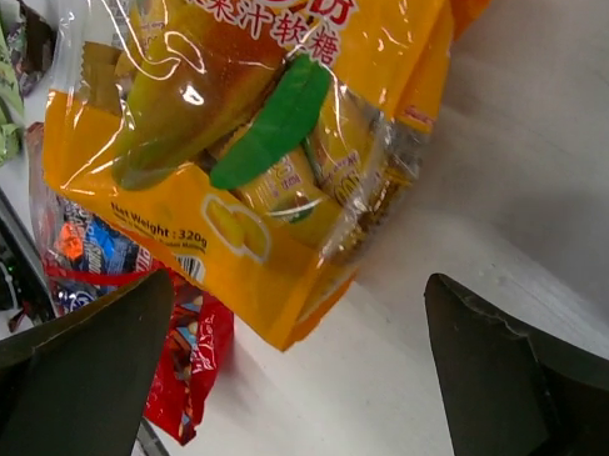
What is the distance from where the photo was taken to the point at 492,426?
0.094 meters

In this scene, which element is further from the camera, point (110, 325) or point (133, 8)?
point (133, 8)

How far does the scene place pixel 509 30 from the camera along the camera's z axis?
14.8 cm

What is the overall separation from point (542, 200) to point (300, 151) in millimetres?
78

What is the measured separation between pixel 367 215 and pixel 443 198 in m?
0.047

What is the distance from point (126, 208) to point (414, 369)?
134 millimetres

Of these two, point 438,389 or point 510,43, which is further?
point 438,389

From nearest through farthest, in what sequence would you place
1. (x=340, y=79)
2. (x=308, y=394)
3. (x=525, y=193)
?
(x=340, y=79) → (x=525, y=193) → (x=308, y=394)

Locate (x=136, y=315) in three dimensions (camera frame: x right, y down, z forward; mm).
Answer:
(-41, 21, 121)

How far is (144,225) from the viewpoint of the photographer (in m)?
0.189

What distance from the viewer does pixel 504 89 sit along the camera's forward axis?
0.154 metres

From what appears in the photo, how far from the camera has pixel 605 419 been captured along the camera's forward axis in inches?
2.28

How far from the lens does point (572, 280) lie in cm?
15.1

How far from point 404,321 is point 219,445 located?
0.215 metres

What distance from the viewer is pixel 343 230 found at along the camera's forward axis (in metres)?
0.149

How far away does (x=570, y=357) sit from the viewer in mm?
83

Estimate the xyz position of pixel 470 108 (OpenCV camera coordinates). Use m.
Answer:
(0.056, -0.040, 0.163)

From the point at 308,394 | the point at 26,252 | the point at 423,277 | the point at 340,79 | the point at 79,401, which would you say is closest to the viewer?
the point at 79,401

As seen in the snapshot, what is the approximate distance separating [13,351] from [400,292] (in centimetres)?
14.8

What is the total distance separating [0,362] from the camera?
7.8cm

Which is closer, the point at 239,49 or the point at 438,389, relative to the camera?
the point at 239,49

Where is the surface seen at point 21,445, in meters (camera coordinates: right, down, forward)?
(-0.043, 0.033, 0.074)

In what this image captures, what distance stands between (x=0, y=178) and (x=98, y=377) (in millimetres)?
646
